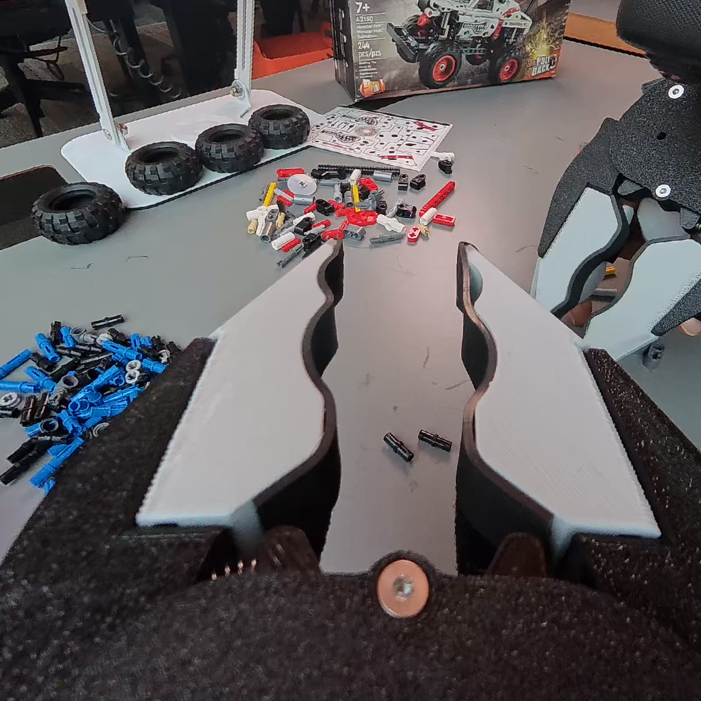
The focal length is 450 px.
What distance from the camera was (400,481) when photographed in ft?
0.699

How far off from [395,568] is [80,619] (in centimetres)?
3.7

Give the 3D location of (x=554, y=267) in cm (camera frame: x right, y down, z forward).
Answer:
(10.4, -4.3, 21.4)

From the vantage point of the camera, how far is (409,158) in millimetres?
401

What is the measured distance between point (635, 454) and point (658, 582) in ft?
0.065

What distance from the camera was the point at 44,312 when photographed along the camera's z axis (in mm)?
302

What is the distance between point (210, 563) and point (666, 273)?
7.89 inches

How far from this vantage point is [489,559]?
18.9cm

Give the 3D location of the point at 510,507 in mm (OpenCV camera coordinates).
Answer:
(25, 23, 69)

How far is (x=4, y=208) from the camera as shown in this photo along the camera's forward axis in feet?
1.260

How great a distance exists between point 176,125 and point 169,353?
1.002 feet

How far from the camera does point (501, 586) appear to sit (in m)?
0.054

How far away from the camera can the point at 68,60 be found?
2497 mm

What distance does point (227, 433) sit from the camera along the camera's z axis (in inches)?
3.13

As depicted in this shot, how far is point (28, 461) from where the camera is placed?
0.234 metres

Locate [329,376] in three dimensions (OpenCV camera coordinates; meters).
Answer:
(-0.009, 0.012, 0.253)
